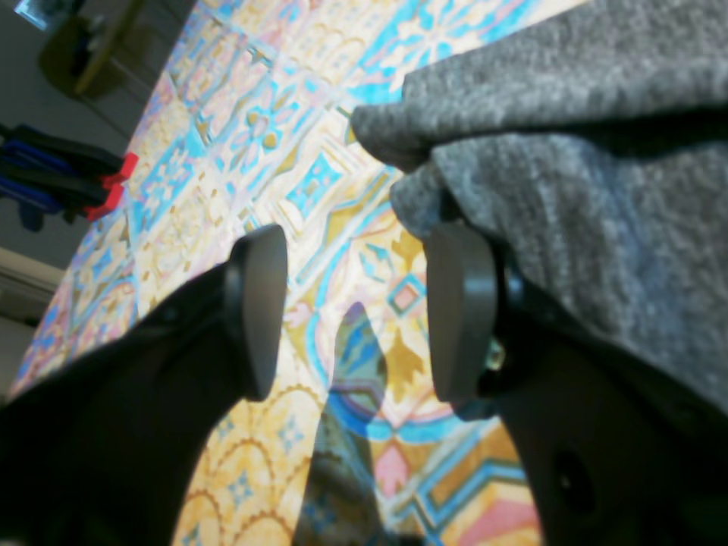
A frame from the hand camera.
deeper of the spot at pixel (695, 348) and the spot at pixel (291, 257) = The spot at pixel (291, 257).
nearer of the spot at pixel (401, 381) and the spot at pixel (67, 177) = The spot at pixel (401, 381).
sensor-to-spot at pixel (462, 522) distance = 94 mm.
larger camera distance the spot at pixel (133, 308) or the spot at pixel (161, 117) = The spot at pixel (161, 117).
